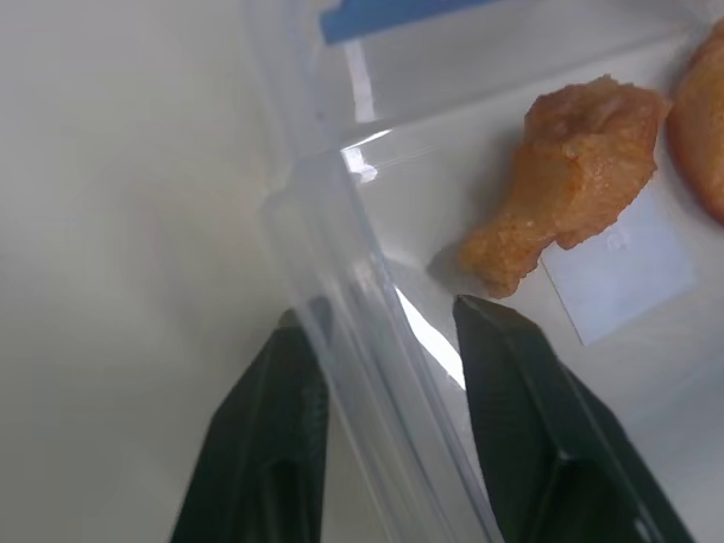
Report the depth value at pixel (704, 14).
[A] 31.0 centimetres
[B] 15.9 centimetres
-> [B]
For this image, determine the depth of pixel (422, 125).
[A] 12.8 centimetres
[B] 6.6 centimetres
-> [A]
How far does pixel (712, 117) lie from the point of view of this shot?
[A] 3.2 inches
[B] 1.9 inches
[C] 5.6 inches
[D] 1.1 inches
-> [C]
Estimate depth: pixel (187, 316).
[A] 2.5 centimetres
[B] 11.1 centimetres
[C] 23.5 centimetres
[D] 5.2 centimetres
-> [B]
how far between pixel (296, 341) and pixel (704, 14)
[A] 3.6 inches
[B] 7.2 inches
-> [B]
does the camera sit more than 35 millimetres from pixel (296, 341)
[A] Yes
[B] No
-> [A]
